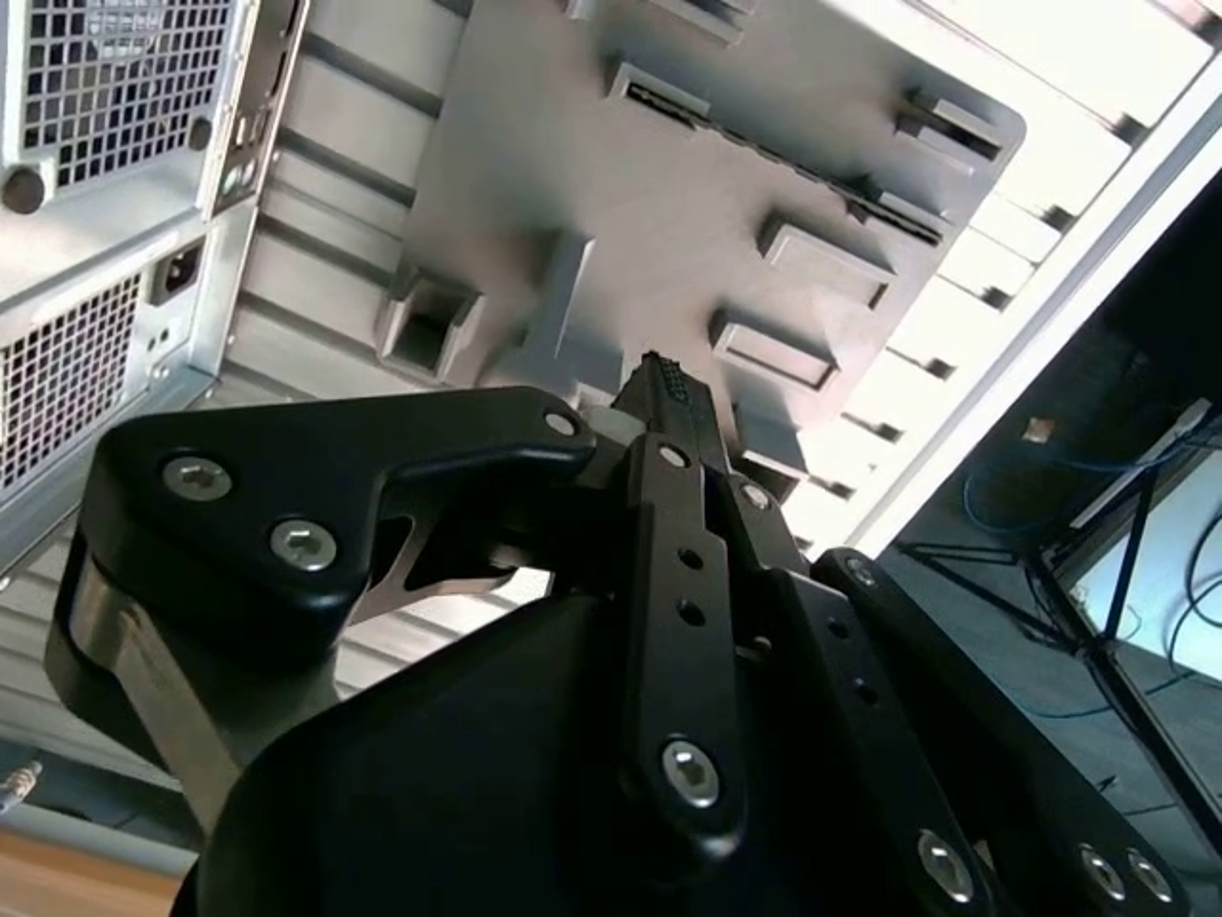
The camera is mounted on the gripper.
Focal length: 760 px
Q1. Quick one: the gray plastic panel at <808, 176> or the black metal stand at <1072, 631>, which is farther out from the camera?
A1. Probably the black metal stand.

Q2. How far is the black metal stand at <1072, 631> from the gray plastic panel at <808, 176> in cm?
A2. approx 113.7 centimetres

